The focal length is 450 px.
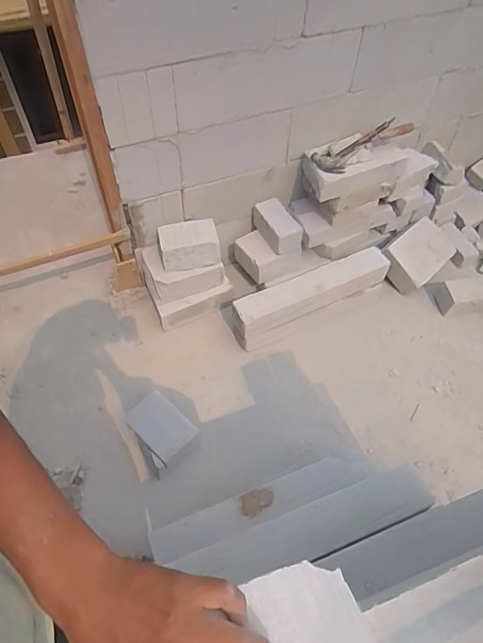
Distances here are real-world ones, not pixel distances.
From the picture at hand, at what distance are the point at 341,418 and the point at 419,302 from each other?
601 millimetres

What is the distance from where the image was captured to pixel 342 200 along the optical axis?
1.579 metres

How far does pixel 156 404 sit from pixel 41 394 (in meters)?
0.468

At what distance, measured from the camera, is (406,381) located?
1582mm

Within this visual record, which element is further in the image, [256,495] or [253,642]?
[256,495]

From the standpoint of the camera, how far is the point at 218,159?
1.498 m

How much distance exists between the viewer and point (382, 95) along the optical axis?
1.538m

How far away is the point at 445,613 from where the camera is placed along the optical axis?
495mm

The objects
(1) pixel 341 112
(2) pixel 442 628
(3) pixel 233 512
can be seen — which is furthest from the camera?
(1) pixel 341 112

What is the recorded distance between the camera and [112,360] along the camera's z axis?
1.588 meters

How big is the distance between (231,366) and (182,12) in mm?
1029

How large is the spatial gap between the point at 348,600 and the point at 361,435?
3.424 feet

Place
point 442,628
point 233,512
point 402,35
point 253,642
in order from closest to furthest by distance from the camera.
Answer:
point 253,642, point 442,628, point 233,512, point 402,35

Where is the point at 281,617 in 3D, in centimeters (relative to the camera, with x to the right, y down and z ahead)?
(3.2, 23.8, 35.9)

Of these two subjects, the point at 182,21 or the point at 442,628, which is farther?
the point at 182,21

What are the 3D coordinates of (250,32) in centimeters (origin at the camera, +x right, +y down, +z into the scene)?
(2.4, -77.1, 121.6)

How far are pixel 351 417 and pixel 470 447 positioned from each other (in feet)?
1.247

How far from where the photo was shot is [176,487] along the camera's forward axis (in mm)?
1341

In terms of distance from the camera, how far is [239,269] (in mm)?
1868

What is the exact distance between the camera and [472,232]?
1.899 meters

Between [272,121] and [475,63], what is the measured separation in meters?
0.780

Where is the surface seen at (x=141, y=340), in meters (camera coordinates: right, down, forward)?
(-0.363, 0.068, 1.622)

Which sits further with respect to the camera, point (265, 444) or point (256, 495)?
point (265, 444)
